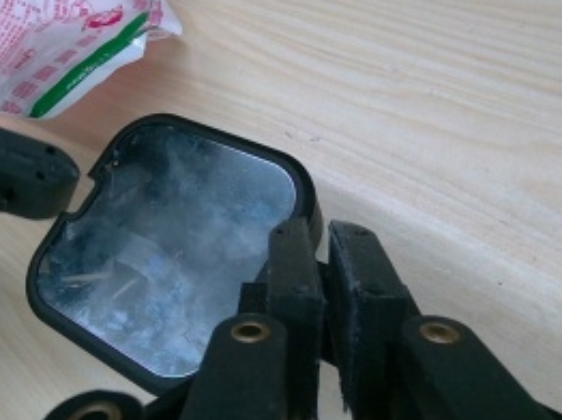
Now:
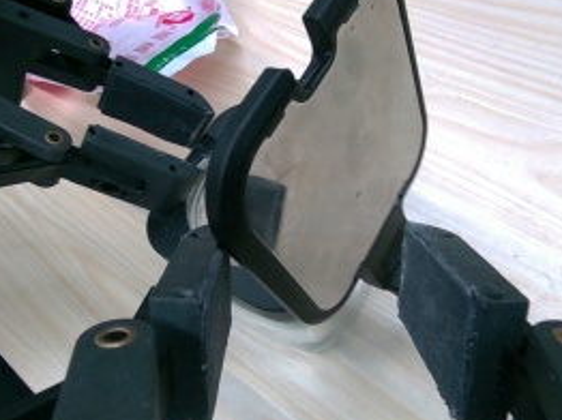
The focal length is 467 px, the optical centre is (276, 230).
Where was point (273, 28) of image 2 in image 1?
[222, 23]
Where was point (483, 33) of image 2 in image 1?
[458, 16]
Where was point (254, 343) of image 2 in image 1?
hidden
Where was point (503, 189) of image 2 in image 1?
[483, 202]
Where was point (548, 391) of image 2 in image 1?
on the gripper
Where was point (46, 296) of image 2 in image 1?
out of view
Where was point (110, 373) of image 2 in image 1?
on the gripper
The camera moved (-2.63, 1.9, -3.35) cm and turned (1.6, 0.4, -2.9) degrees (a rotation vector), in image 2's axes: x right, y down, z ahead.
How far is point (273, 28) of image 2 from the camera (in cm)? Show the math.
Same point in image 1: (222, 23)
Lens distortion: small
Without the rotation = (222, 23) rotated by (-1.6, -0.4, 2.9) degrees = (229, 36)
Shift in x = 229 - 273 = -44 px
Pixels from centre = 229 - 276 = -47 px
Depth = (focal length × move right - pixels from centre × move ahead) / shift = (467 × (-2.63) - (-47) × (-3.35)) / (-44) = (-1228.21 - 157.45) / (-44) = -1385.66 / (-44) = 31.5 cm
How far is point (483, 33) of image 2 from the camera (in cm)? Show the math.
Same point in image 1: (458, 16)
Lens distortion: small
Without the rotation = (458, 16) rotated by (-1.6, -0.4, 2.9) degrees = (462, 41)
Shift in x = 462 - 483 = -21 px
Pixels from centre = 462 - 276 = 186 px
Depth = (focal length × move right - pixels from centre × move ahead) / shift = (467 × (-2.63) - 186 × (-3.35)) / (-21) = (-1228.21 - (-623.1)) / (-21) = -605.11 / (-21) = 28.8 cm
